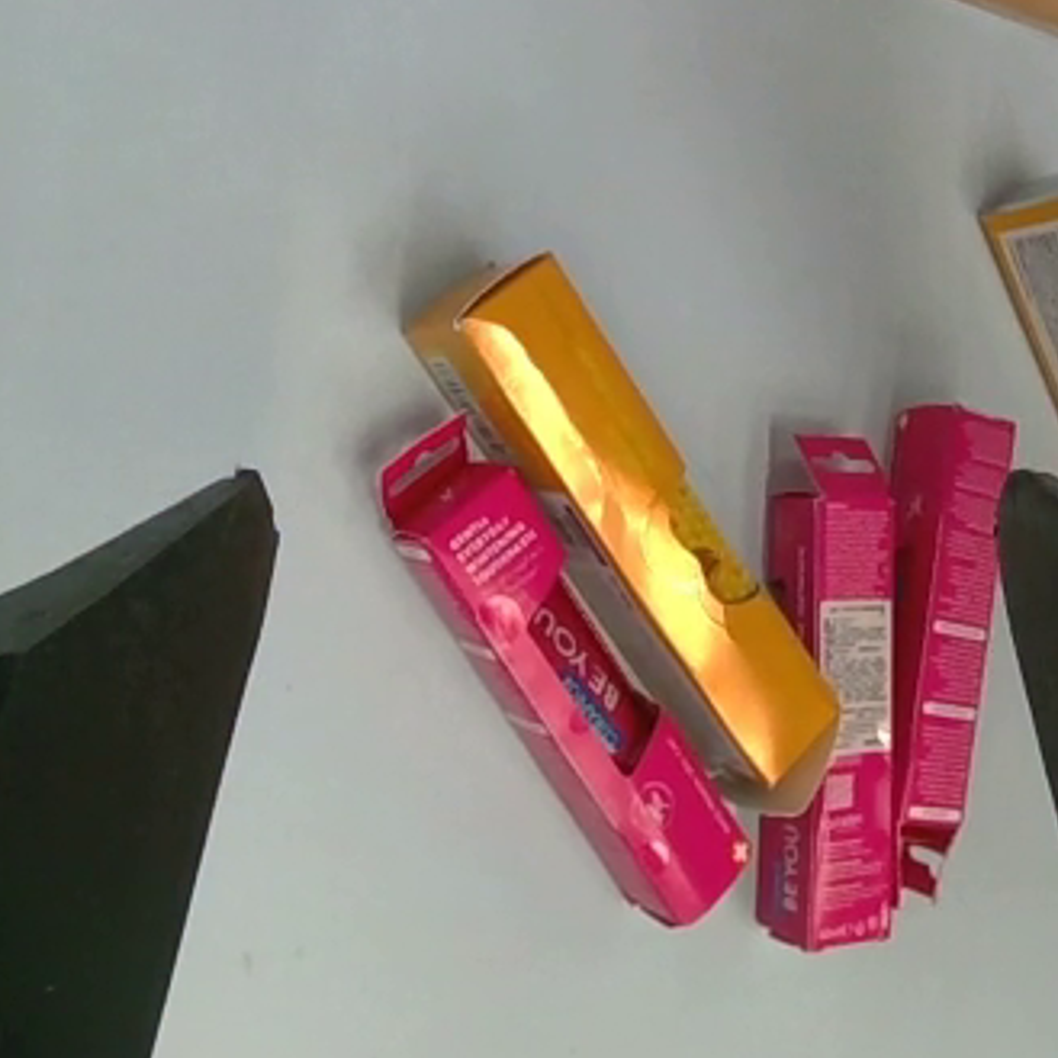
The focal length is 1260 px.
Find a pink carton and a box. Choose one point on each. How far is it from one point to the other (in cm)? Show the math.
Pink carton: at (480, 545), depth ≈ 37.6 cm
Box: at (516, 352), depth ≈ 37.1 cm
Offset in the image plane ≈ 5.9 cm
Depth offset = 37.6 - 37.1 = 0.5 cm
Total distance = √(offset in the image plane² + depth offset²) = √(5.9² + 0.5²) = 5.9 cm
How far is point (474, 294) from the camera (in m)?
0.373
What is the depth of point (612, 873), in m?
0.422
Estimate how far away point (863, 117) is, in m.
0.519
